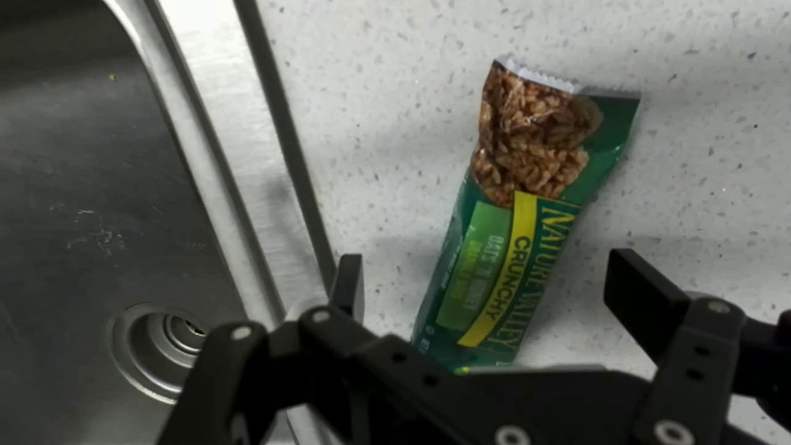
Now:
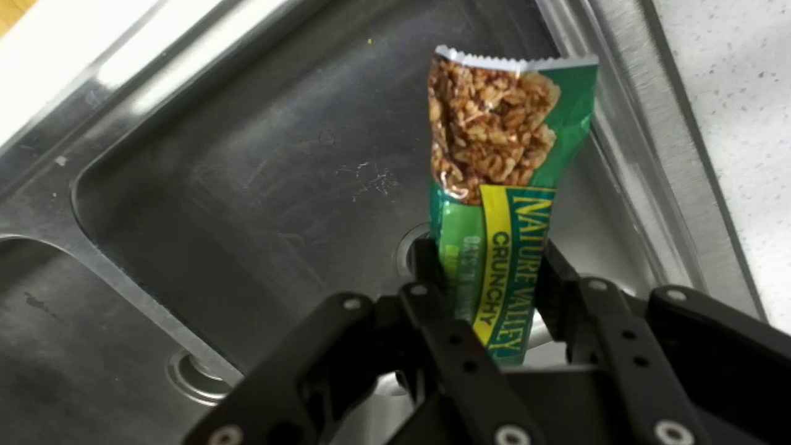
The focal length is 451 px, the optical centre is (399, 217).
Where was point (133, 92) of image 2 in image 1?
out of view
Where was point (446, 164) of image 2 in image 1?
moved
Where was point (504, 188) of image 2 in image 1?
moved
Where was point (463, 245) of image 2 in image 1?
moved
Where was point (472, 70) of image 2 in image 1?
moved
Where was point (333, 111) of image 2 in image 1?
[56, 138]
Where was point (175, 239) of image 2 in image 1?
out of view
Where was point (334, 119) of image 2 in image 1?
[57, 147]
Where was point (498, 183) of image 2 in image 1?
moved
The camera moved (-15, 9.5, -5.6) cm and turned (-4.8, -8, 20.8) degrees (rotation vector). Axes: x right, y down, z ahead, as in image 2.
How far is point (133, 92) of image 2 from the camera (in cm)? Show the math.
In image 1: out of view, so can't triangulate
Depth by eye ~ 28.3 cm
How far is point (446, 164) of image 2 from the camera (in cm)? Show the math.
In image 1: it moved, so can't triangulate
Depth by eye ~ 13.3 cm
